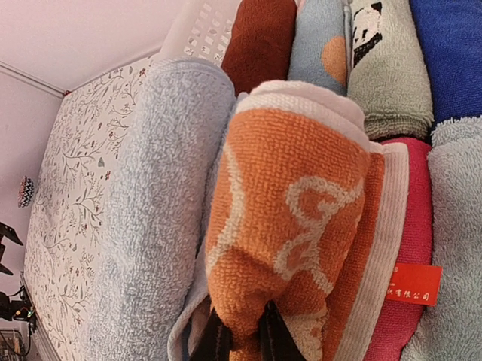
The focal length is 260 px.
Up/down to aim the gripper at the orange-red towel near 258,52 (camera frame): Up
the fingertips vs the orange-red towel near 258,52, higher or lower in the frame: Lower
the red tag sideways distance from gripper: Right by 66 mm
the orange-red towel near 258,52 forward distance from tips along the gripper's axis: 133 mm
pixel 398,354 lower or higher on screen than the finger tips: Lower
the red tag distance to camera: 79 mm
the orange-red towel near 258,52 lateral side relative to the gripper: Right
